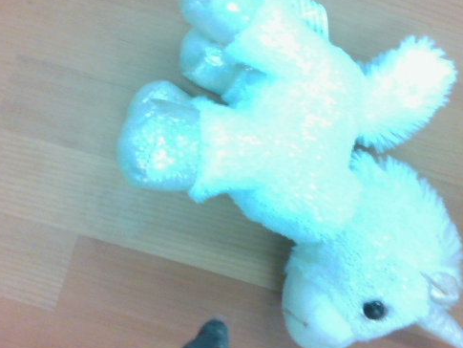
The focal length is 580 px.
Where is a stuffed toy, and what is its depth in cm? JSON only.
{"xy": [369, 228], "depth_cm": 29.4}
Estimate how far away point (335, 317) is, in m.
0.293
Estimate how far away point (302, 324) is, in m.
0.299
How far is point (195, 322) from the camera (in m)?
0.334
